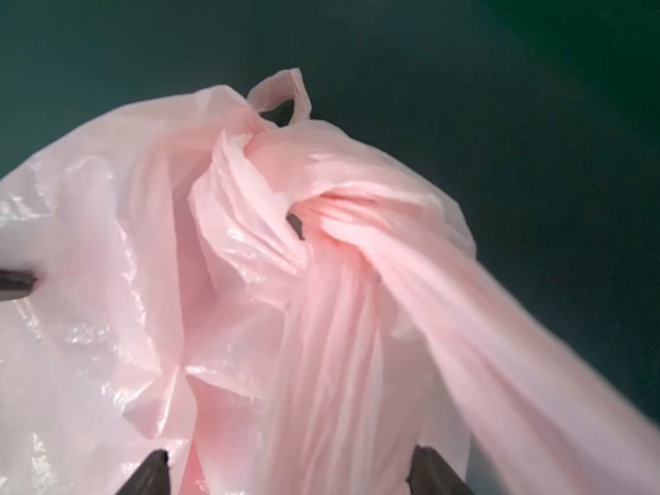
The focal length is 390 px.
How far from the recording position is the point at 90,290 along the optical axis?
132 mm

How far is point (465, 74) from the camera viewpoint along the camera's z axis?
237 mm

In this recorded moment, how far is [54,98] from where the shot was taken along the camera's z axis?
0.323 m

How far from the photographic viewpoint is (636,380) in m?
0.202

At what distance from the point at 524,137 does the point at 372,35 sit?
0.108m

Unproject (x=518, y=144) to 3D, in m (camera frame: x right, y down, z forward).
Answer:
(0.099, -0.051, 0.225)

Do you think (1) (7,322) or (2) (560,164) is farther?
(2) (560,164)

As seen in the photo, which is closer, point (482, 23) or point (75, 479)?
point (75, 479)

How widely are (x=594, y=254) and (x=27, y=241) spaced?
252 millimetres

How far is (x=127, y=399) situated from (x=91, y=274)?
48 mm

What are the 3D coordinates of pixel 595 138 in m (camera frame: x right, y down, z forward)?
(0.132, -0.051, 0.217)

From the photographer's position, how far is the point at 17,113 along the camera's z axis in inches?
13.19

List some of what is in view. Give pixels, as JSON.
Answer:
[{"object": "twisted strand", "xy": [342, 372]}, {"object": "knot", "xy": [294, 204]}]

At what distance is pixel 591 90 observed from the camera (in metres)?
0.220

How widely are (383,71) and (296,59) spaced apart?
0.060 metres

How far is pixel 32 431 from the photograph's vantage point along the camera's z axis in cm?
14.2

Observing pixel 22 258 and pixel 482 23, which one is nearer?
pixel 22 258

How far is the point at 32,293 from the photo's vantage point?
0.433 feet
